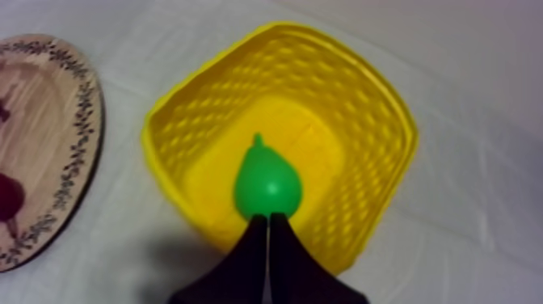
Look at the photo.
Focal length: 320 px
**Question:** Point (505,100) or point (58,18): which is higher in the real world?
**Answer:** Point (505,100).

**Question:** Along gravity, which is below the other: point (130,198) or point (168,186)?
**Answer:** Point (130,198).

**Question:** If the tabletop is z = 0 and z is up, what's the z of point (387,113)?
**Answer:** Roughly 79 millimeters.

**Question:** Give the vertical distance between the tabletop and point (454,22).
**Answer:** Roughly 105 millimeters.

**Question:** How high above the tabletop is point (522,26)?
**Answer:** Roughly 169 millimeters.

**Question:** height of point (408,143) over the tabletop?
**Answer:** Roughly 93 millimeters.

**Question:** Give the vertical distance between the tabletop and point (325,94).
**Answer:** Roughly 37 millimeters.

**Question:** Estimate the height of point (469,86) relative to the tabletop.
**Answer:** Roughly 20 millimeters.

